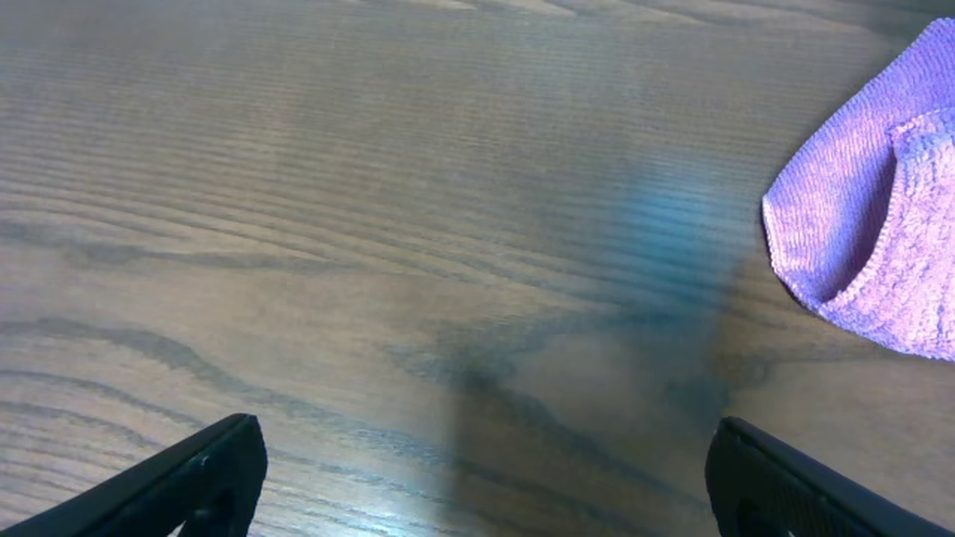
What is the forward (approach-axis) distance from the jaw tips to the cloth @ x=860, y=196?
About 5.4 inches
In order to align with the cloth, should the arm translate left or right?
Right
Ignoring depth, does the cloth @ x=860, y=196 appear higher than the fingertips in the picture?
Yes
